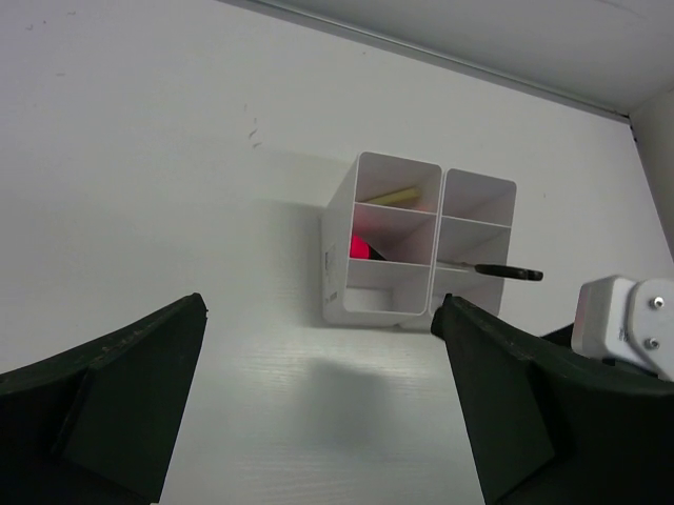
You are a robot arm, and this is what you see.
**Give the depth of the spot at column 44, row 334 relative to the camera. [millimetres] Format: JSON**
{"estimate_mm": 373}

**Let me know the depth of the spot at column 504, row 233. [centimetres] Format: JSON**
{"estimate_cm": 46.0}

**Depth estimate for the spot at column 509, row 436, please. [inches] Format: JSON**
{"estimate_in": 3.6}

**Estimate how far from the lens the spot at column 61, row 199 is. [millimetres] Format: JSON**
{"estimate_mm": 419}

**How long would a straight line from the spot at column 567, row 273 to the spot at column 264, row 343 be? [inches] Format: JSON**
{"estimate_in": 18.3}

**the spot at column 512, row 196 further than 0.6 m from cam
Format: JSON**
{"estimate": false}

